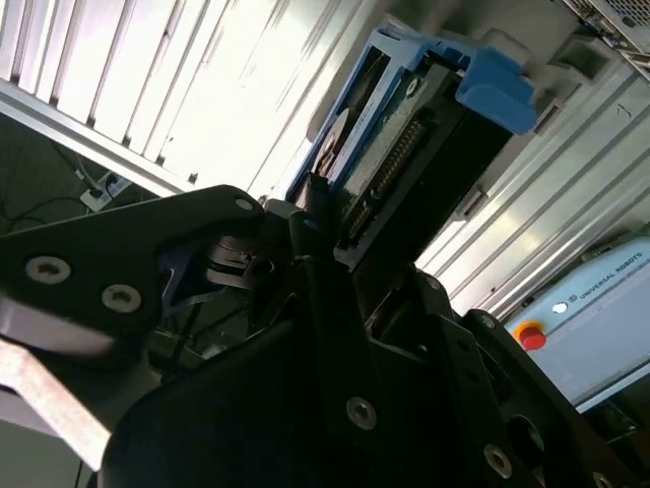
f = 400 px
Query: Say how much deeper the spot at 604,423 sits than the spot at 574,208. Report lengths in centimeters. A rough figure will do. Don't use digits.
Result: one hundred thirty-eight centimetres
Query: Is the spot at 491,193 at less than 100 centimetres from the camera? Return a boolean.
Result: true
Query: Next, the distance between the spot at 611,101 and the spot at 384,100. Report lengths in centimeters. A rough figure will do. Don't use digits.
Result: thirty-nine centimetres
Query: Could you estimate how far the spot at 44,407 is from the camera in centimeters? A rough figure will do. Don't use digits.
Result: six centimetres
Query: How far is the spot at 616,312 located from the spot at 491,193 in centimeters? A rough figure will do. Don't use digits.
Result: twenty-three centimetres
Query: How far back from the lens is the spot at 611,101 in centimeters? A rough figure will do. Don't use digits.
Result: forty centimetres
